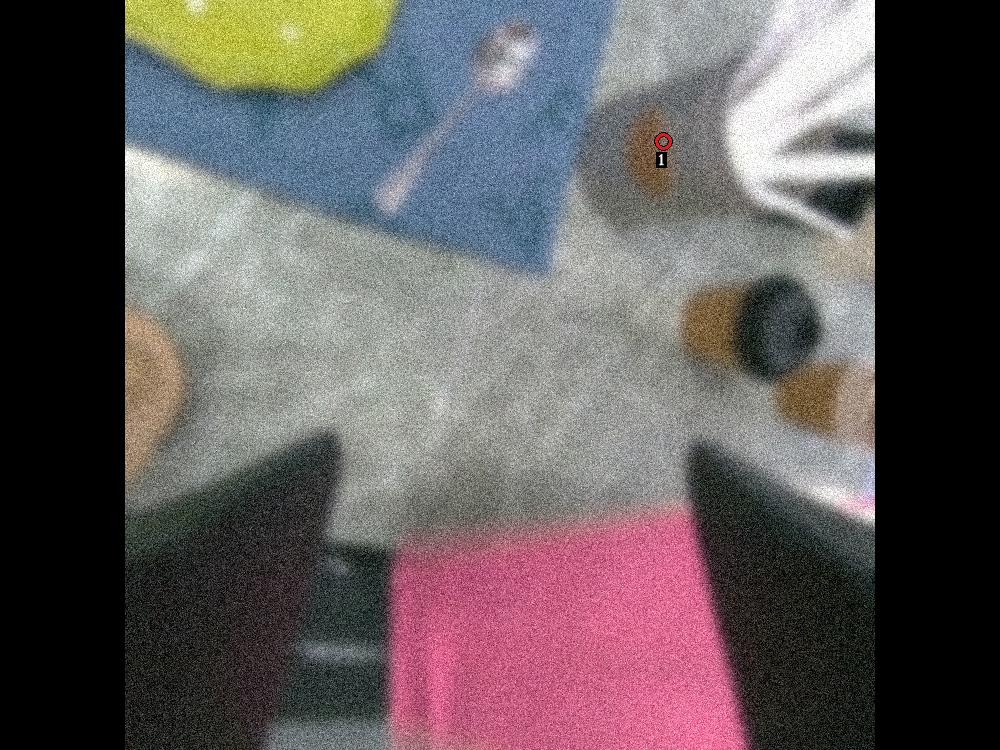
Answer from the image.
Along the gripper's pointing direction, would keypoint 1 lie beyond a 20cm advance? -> Yes
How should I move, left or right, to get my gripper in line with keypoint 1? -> I'd say right.
